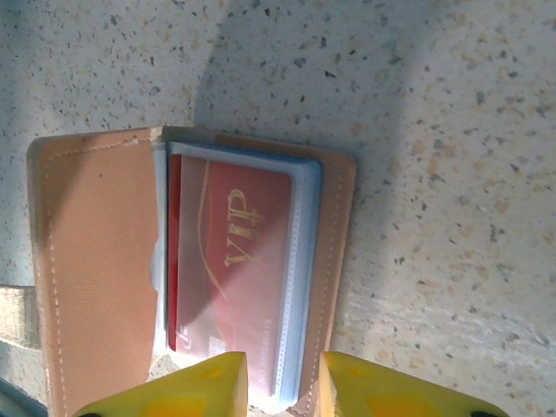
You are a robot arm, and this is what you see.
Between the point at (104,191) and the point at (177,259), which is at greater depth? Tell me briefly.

The point at (177,259).

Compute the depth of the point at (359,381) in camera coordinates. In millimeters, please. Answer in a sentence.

It's roughly 72 millimetres from the lens.

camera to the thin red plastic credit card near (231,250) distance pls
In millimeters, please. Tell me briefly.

Estimated at 142 millimetres.

